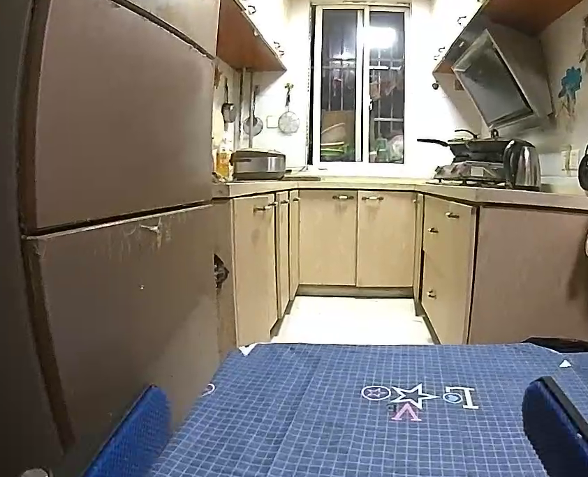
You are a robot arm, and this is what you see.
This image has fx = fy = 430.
How much distance separates the camera from the spot at pixel (392,116), in m? Leave out the unit.
3.27

What's the camera's distance to the spot at pixel (292,316), in m? Leave out the unit.
2.54

From this vantage point, how far off is the spot at pixel (310,180), in m? Leave out the unit.
2.90

Estimate the camera's range to the spot at pixel (45,12). (Unit: m) Leave out the unit.
0.42

I need to know if the spot at pixel (328,386) is closer than 1.3 m to the camera.
Yep.

Compute the depth of the spot at pixel (336,45) in camera coordinates. (Unit: m) Leave out the unit.
3.23

Say the depth of the spot at pixel (512,201). (Unit: m) Leave out the unit.
1.27

